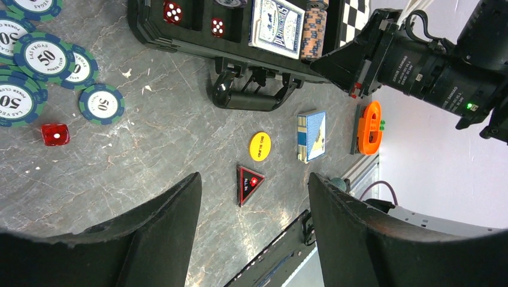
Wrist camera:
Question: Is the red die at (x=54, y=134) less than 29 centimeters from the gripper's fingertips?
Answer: yes

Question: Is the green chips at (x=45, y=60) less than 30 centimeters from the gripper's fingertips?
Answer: yes

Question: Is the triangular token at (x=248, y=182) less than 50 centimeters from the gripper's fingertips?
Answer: yes

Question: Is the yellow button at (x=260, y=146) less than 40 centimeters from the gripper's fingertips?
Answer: yes

